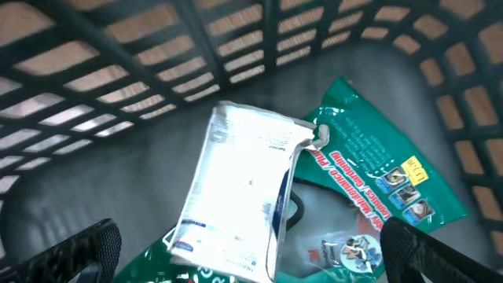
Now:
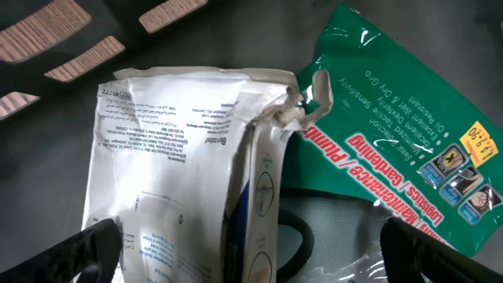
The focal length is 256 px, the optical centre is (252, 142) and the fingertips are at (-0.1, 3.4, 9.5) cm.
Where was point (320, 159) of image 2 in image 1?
[313, 163]
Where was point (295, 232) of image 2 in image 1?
[294, 203]
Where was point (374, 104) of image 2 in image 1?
[349, 136]
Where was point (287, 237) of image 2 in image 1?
[290, 205]
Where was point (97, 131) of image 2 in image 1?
[209, 132]
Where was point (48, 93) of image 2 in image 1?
[180, 105]
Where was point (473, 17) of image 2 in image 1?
[422, 93]
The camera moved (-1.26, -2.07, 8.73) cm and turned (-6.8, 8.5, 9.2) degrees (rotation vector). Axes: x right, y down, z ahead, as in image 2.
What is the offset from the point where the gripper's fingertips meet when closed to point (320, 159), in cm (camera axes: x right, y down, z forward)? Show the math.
Match in image 1: (313, 163)
Lens distortion: small
Without the rotation = (313, 163) rotated by (6.8, -8.5, -9.2) degrees = (274, 126)
Disparity in x = 274 - 320 = -46 px
Pixels from centre = 274 - 252 = 22 px
Depth = (focal length × move right - pixels from centre × move ahead) / disparity = (256 × (-1.26) - 22 × 8.73) / (-46) = (-322.56 - 192.06) / (-46) = -514.62 / (-46) = 11.2 cm
Right of the camera = (x - centre x) × depth / focal length = (320 - 252) × 11.2 / 256 = 3.0 cm
Down from the camera = (y - centre y) × depth / focal length = (159 - 142) × 11.2 / 256 = 0.7 cm
From the fingertips = (right, down, depth) - fingertips = (3.0, 0.7, 11.2) - (-0.1, 3.4, 9.5) = (3.1, -2.7, 1.7) cm
Between the fingers? no
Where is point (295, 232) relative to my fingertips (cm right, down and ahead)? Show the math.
Match in image 1: (294, 203)
Lens distortion: small
Without the rotation = (294, 203) rotated by (6.8, -8.5, -9.2) degrees = (262, 167)
Disparity in y = 167 - 232 = -65 px
Pixels from centre = 167 - 142 = 25 px
Depth = (focal length × move down - pixels from centre × move ahead) / disparity = (256 × (-2.07) - 25 × 8.73) / (-65) = (-529.92 - 218.25) / (-65) = -748.17 / (-65) = 11.5 cm
Right of the camera = (x - centre x) × depth / focal length = (295 - 252) × 11.5 / 256 = 1.9 cm
Down from the camera = (y - centre y) × depth / focal length = (232 - 142) × 11.5 / 256 = 4.0 cm
From the fingertips = (right, down, depth) - fingertips = (1.9, 4.0, 11.5) - (-0.1, 3.4, 9.5) = (2.0, 0.6, 2.0) cm
Between the fingers? maybe
